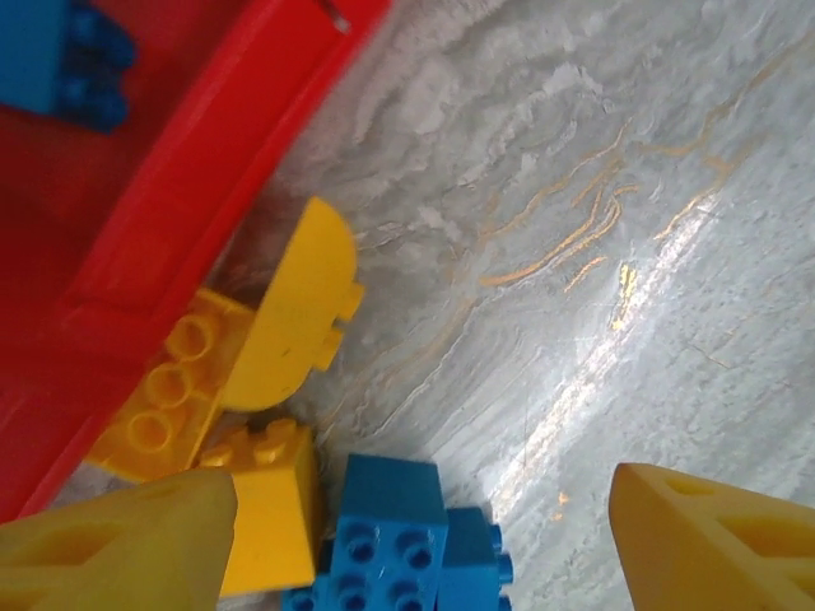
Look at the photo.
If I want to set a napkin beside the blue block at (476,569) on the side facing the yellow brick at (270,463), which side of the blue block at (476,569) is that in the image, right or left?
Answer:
Left
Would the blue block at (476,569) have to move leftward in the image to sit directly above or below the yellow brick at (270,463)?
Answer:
Yes
